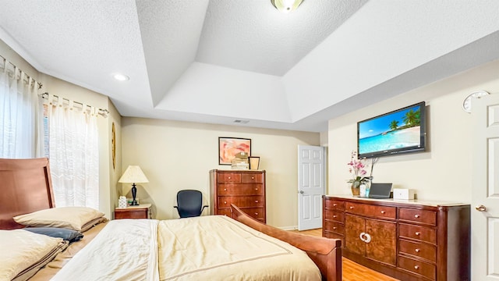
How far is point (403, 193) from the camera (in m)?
2.98
